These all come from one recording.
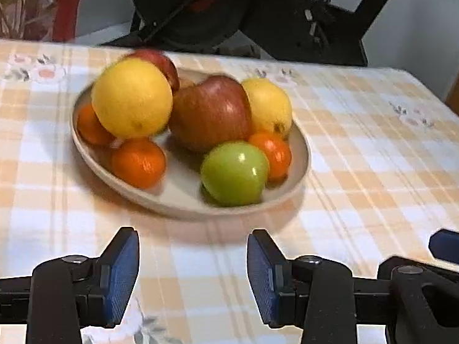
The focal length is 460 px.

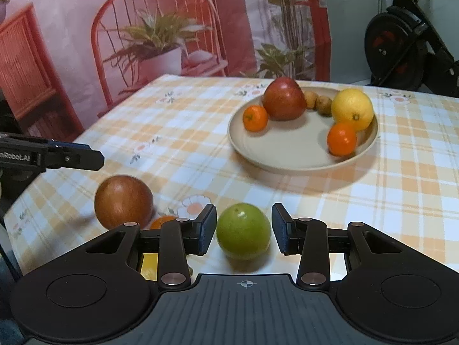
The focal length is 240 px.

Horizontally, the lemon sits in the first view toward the left.
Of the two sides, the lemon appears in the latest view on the right.
